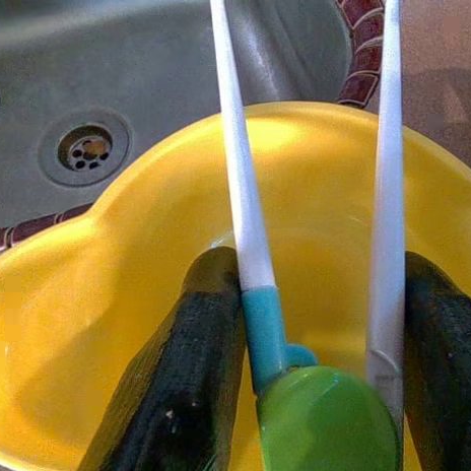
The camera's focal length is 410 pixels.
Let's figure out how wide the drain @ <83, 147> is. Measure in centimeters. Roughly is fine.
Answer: Approx. 8 centimeters
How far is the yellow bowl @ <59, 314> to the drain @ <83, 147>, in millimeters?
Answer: Approx. 320 millimeters
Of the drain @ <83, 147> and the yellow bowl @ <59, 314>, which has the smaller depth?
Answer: The yellow bowl
